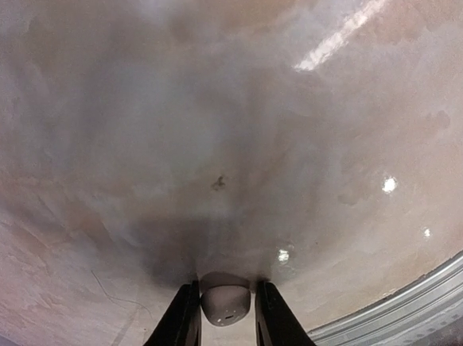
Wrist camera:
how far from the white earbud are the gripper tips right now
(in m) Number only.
0.006
